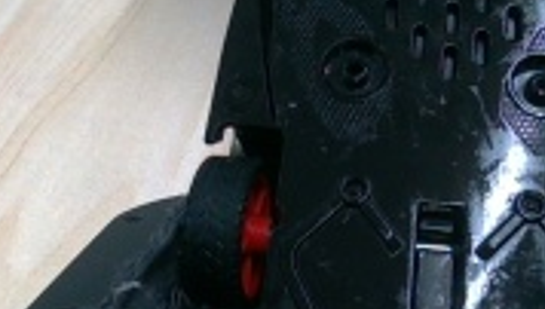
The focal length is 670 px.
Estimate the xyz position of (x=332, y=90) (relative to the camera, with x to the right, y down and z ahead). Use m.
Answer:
(0.008, -0.008, 0.083)

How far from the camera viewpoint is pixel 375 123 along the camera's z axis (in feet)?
0.265

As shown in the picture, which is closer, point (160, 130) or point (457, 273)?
point (457, 273)

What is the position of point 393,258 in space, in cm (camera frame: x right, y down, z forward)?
(1.4, 1.2, 7.4)

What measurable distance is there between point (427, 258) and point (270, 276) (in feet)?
0.060

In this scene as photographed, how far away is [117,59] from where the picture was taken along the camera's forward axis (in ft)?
0.513

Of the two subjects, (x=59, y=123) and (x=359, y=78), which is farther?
(x=59, y=123)

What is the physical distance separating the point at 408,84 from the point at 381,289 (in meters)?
0.026

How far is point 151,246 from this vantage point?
7.8 cm

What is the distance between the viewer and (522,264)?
7.1cm

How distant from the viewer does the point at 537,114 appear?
0.078 metres

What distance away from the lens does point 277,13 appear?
0.088 m

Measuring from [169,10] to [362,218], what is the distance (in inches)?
3.92

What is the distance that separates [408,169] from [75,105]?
96mm

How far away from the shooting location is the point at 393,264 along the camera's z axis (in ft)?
0.242

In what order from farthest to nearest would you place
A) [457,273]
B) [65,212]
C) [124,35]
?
[124,35], [65,212], [457,273]

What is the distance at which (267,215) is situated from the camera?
83 millimetres
